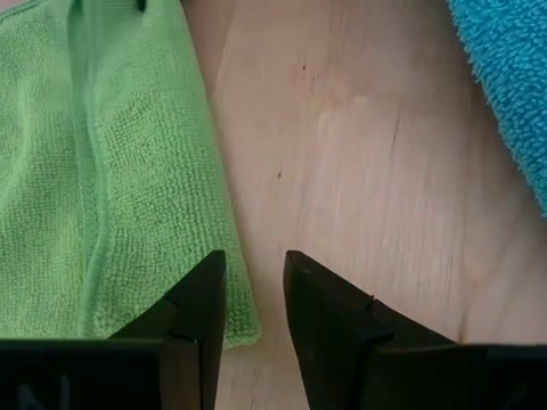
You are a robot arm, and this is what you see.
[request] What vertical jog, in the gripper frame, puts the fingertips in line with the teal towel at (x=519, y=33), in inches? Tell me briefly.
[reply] The gripper should go 2.6 inches up.
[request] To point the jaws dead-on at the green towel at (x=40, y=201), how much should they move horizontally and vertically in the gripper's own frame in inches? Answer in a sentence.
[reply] The lateral and vertical move bringing the gripper in line with the green towel at (x=40, y=201) is 3.5 inches to the left and 0.2 inches up.
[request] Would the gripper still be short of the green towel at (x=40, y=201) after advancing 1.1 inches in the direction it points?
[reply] yes
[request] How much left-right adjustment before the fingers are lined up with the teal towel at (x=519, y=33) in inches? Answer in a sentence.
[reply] Laterally, the teal towel at (x=519, y=33) lies away from the gripper tips by 2.8 inches to the right.
